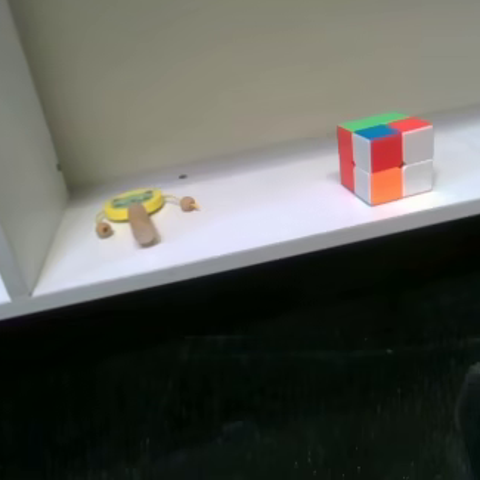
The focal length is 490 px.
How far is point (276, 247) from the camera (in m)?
0.320
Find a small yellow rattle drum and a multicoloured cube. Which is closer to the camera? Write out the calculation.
Small yellow rattle drum: at (132, 206), depth ≈ 39.7 cm
Multicoloured cube: at (384, 142), depth ≈ 32.6 cm
Depths: 32.6 < 39.7
Closer: multicoloured cube
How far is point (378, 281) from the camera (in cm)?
41.5
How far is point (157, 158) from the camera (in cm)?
48.6
